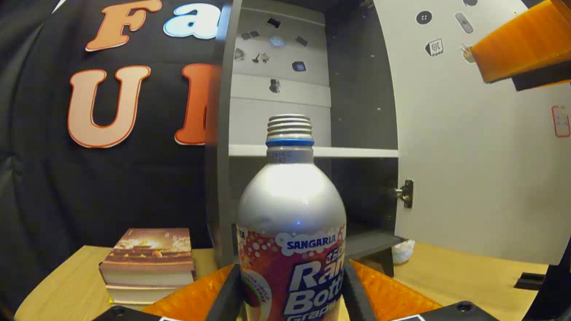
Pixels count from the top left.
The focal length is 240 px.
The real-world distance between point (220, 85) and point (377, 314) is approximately 32.0 cm.
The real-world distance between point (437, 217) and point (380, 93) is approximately 33.7 cm.
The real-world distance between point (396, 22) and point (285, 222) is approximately 56.0 cm.
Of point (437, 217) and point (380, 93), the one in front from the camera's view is point (437, 217).
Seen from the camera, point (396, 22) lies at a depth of 40.4 cm.
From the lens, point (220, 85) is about 29.5 cm away.
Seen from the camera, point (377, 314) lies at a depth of 7.4 cm.
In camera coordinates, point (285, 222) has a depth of 9.7 cm.
